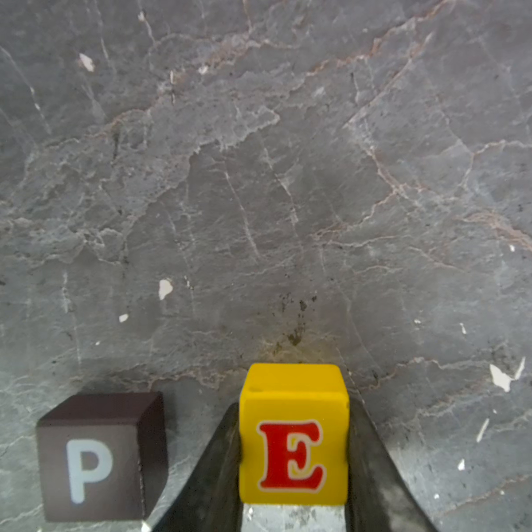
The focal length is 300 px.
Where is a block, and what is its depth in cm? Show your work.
Pixel: (294, 397)
Opposite edges: (240, 433), (347, 435)
Size in pixels = sqrt((347 - 240)^2 + (435 - 433)^2) = 107 px
True size ≈ 2.7 cm
Depth = focal length * true size / size in pixels = 300 * 2.7 / 107 = 7.6 cm
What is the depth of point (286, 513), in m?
0.096
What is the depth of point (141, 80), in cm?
8.7
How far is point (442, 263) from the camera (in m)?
0.090
